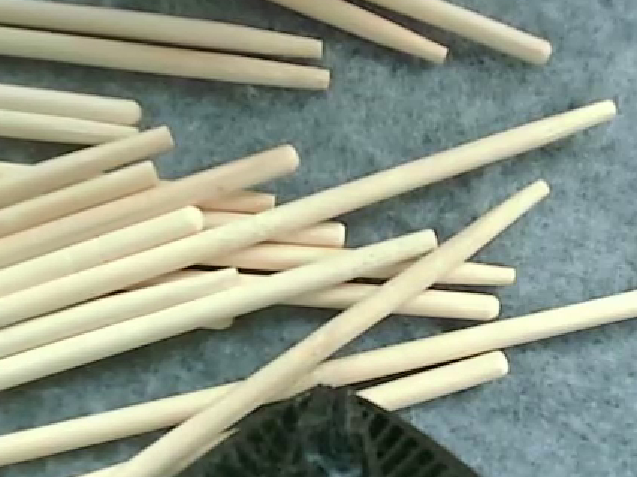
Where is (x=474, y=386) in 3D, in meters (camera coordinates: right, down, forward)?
(0.033, 0.031, 0.140)

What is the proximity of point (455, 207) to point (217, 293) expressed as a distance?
5.5 centimetres

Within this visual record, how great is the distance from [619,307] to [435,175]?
0.049 m

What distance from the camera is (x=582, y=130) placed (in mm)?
154

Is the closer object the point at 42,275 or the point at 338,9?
the point at 42,275

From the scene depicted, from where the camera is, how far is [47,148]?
15.0cm

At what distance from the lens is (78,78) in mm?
154

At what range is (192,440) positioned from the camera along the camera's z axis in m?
0.128

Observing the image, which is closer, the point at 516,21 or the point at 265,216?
the point at 265,216

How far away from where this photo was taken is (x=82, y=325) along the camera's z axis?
0.133 meters

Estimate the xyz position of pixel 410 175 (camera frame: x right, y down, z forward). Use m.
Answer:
(0.019, -0.013, 0.142)

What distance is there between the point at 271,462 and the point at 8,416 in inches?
2.56

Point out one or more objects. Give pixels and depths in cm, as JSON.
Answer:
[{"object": "wooden chopsticks", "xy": [106, 262], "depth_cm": 13.5}]

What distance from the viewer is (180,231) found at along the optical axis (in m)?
0.136

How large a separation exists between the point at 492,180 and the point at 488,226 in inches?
0.57

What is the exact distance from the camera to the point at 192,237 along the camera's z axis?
0.446ft

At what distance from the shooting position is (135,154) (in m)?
0.139
